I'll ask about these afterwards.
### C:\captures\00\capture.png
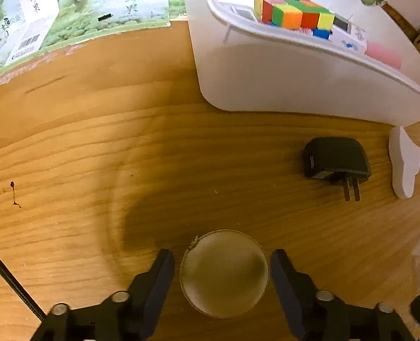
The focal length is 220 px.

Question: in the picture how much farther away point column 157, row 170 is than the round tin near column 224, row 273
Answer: Approx. 3.1 cm.

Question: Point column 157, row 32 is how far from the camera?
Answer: Approx. 18.6 cm.

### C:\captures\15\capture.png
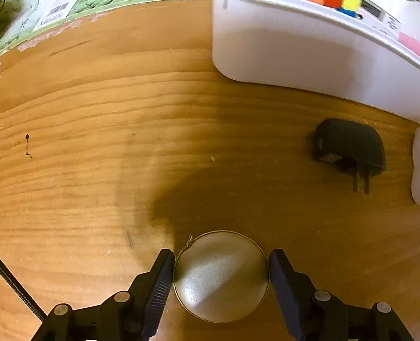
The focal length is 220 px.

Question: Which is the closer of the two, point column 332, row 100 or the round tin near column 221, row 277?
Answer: The round tin near column 221, row 277.

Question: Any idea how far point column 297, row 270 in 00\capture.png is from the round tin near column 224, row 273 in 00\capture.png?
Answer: Approx. 6.1 cm.

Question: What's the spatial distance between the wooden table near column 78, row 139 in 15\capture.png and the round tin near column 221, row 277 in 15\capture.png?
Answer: Approx. 13.6 cm.

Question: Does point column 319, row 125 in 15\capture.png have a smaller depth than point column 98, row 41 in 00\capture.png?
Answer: Yes.

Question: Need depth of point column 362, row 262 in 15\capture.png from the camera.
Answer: Approx. 13.2 cm.

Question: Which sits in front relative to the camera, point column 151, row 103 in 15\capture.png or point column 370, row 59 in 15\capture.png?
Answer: Point column 370, row 59 in 15\capture.png.

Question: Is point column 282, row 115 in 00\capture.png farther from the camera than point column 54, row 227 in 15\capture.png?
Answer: Yes.

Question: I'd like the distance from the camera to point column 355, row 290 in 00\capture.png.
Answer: Approx. 13.5 cm.

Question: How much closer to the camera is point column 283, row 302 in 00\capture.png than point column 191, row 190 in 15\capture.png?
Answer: 5.5 cm.

